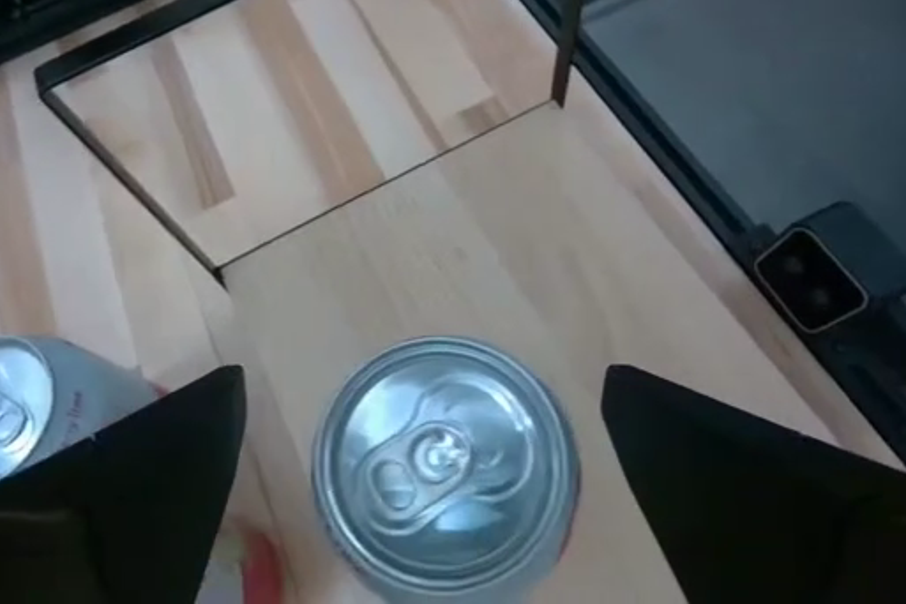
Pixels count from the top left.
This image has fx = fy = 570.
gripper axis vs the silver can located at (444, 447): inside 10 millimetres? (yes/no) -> No.
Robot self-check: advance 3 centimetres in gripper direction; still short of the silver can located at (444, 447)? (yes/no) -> No.
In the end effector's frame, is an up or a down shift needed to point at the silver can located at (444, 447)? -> Down.
